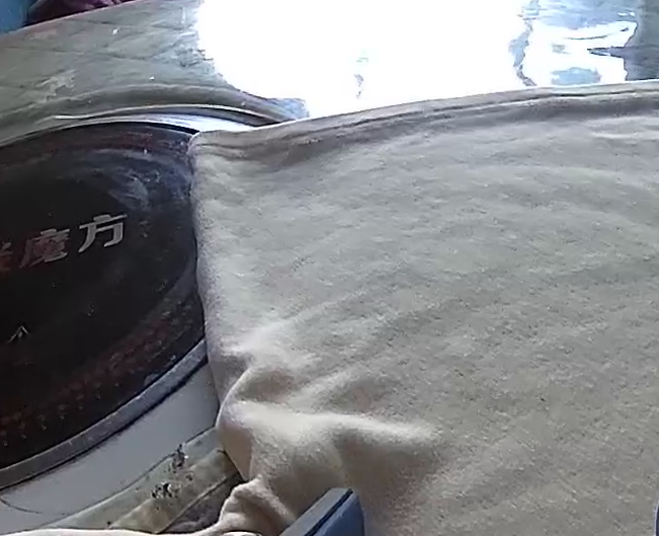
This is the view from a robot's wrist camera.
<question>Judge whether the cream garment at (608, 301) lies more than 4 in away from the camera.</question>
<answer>Yes</answer>
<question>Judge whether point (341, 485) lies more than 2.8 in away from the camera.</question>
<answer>Yes</answer>
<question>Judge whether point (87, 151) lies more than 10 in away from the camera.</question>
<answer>Yes</answer>
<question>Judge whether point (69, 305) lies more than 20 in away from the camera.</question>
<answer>No</answer>
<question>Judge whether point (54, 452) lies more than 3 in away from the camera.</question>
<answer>Yes</answer>
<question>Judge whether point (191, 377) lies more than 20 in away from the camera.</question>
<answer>No</answer>
